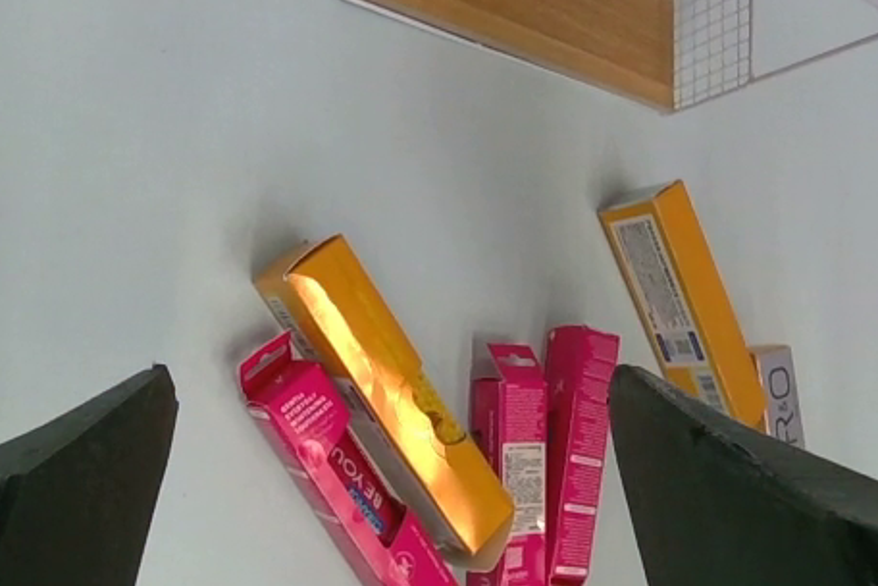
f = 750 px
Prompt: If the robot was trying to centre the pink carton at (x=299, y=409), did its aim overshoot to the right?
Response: yes

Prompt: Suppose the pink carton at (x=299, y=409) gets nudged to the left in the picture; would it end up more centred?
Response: no

